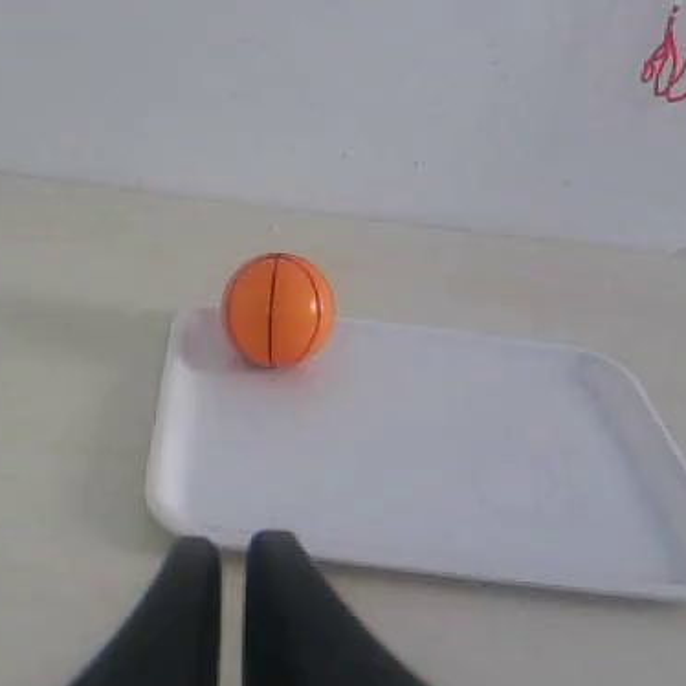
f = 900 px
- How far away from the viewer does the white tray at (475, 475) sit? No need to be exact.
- 44 cm
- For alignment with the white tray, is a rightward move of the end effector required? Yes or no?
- yes
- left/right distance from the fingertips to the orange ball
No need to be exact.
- right by 2 cm
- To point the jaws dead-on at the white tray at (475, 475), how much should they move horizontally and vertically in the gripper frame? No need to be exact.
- right by 12 cm / down by 12 cm
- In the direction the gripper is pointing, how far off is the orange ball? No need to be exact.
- 34 cm
